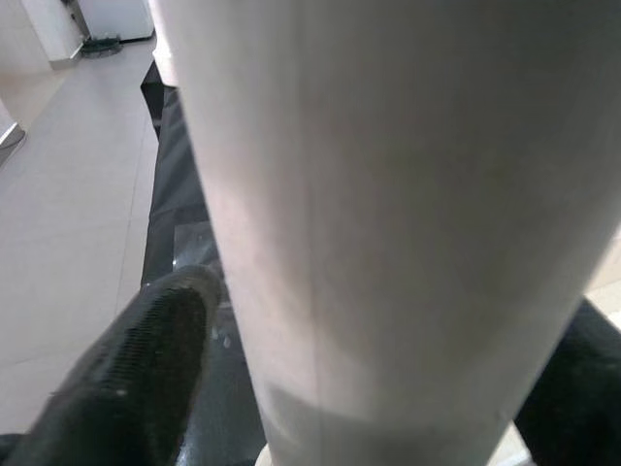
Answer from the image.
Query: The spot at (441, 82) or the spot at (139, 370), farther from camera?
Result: spot at (139, 370)
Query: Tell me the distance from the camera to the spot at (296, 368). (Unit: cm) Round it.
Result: 6
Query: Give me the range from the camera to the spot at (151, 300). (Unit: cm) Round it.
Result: 7
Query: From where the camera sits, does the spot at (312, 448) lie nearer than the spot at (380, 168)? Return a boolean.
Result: false
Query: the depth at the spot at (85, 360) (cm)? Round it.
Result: 6
